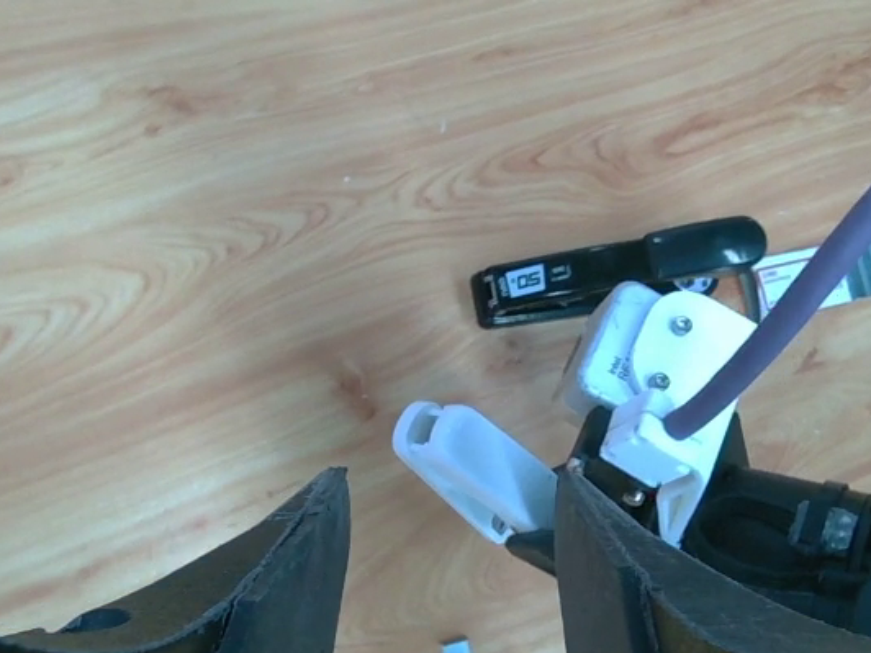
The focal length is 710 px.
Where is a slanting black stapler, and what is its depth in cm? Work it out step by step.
Pixel: (547, 287)
Opposite edges: (473, 299), (766, 246)
Size in the image = √((766 − 473)² + (299 − 246)²) = 298 px
Actual size ≈ 15.3 cm
Distance from the camera = focal length × actual size ÷ size in the image = 710 × 15.3 ÷ 298 = 36.5 cm
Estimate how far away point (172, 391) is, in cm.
35.6
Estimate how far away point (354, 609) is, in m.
0.366
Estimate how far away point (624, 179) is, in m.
0.425
